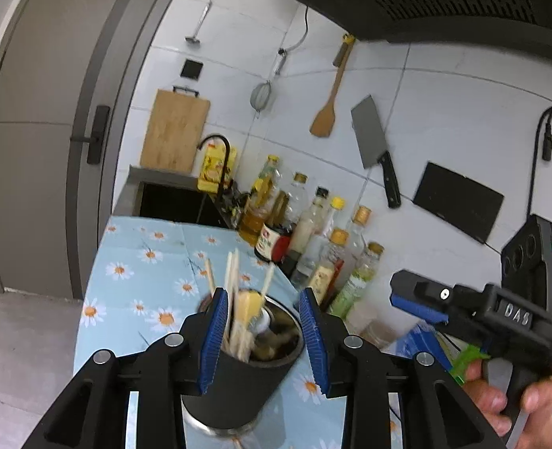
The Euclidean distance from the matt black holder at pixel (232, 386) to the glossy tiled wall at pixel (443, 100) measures 57.6 cm.
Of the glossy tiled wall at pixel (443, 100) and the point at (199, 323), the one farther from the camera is the glossy tiled wall at pixel (443, 100).
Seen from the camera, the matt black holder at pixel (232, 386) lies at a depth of 17.3 cm.
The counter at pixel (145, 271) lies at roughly 45.4 cm from the camera.
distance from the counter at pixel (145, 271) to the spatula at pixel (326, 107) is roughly 64.9 cm
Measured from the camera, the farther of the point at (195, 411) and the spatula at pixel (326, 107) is the spatula at pixel (326, 107).
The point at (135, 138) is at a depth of 93.7 cm.
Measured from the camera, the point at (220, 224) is 89.2 cm away.
